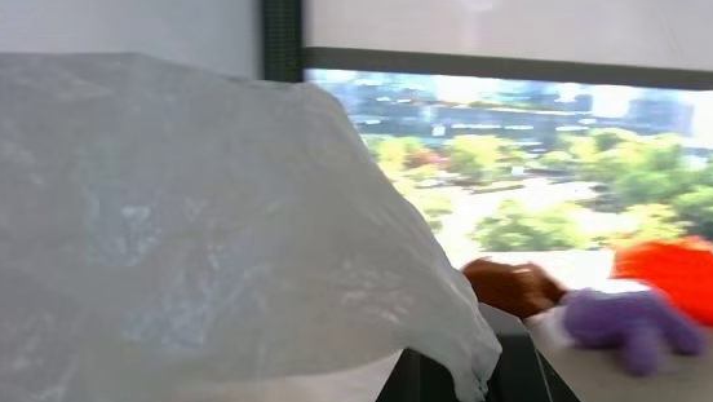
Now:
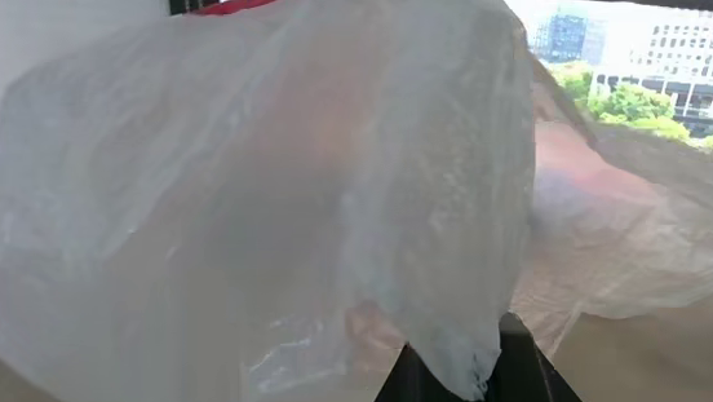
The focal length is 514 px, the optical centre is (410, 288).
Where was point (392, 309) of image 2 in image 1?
moved
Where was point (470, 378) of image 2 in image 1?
moved
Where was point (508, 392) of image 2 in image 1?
on the gripper
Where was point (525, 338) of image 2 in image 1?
on the gripper
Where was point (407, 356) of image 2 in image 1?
on the gripper
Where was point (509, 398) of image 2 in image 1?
on the gripper
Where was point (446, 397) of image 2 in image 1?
on the gripper
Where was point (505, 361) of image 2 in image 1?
on the gripper
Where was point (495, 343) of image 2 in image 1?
on the gripper
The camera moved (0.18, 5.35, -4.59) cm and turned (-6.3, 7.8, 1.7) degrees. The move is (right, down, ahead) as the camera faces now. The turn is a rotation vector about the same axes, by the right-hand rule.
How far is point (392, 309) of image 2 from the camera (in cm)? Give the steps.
Match in image 1: it moved, so can't triangulate
Depth by eye ≈ 7.2 cm
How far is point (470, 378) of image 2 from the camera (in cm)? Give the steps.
Match in image 1: it moved, so can't triangulate
Depth by eye ≈ 6.9 cm
